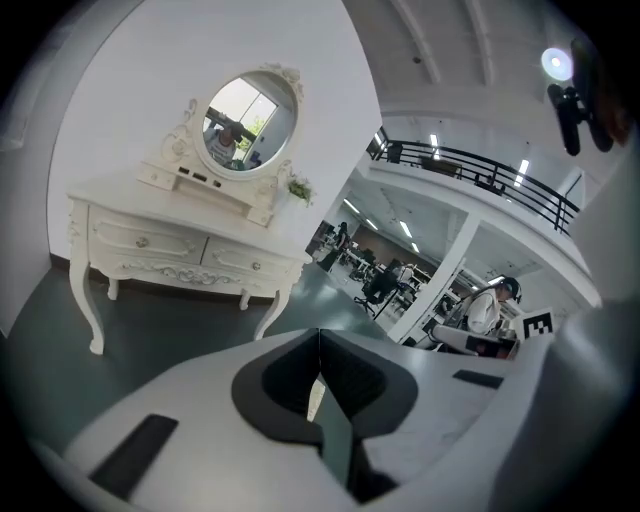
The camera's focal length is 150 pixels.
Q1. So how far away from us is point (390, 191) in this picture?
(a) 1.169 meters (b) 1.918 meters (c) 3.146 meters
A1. (c) 3.146 meters

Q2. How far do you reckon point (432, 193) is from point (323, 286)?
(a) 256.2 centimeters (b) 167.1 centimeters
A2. (a) 256.2 centimeters

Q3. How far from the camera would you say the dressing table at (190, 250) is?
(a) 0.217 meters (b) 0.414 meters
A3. (b) 0.414 meters

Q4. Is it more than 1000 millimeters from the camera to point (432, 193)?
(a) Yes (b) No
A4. (a) Yes

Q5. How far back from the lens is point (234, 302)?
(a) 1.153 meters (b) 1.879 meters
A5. (a) 1.153 meters

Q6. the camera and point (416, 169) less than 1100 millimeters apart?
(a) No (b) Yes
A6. (a) No

